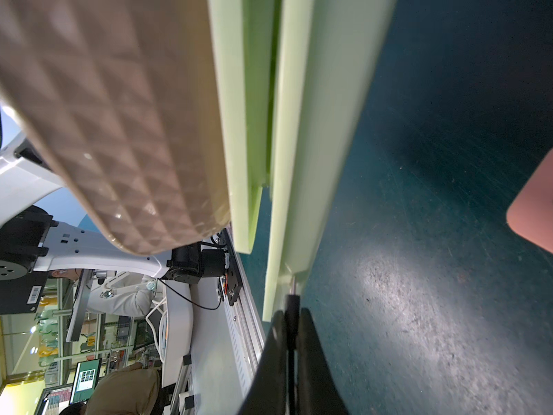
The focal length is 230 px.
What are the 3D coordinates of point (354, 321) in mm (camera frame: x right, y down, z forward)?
(81, 108, 242)

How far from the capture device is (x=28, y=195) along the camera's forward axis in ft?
1.009

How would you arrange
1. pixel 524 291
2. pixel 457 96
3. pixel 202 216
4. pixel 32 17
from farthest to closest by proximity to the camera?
pixel 457 96, pixel 524 291, pixel 202 216, pixel 32 17

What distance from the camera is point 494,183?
14.8 centimetres

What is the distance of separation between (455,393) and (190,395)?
0.897 m

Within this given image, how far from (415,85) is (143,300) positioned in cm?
123.7

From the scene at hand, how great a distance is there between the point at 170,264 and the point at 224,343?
0.223 m

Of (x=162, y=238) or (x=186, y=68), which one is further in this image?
(x=162, y=238)

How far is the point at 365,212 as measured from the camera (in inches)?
9.48

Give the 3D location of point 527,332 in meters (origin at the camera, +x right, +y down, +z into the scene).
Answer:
(0.145, 0.067, 0.132)

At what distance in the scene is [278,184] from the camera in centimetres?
6.5

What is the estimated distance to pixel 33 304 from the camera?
2.770 feet

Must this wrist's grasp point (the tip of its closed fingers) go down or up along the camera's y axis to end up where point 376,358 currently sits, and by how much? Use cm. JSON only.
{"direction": "down", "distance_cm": 8.3}

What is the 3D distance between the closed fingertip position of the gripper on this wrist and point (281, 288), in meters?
0.016

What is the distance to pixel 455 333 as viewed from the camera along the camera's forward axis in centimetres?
16.3

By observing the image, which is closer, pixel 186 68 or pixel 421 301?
pixel 186 68

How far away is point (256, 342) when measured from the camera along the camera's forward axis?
0.438 m

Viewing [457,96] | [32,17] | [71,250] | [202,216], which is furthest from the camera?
[71,250]

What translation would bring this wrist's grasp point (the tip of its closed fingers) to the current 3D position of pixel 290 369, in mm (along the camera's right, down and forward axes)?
(0, 7, -14)

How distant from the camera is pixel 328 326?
275mm

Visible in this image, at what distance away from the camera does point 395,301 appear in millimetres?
203

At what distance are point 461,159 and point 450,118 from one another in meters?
0.033

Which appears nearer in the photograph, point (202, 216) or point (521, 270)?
point (202, 216)

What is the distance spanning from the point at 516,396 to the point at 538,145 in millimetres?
138

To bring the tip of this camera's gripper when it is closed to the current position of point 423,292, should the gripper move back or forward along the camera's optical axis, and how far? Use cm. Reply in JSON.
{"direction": "forward", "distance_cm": 8.5}

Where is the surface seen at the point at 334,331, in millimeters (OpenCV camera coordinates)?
(66, 129, 266)

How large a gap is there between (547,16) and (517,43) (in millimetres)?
17
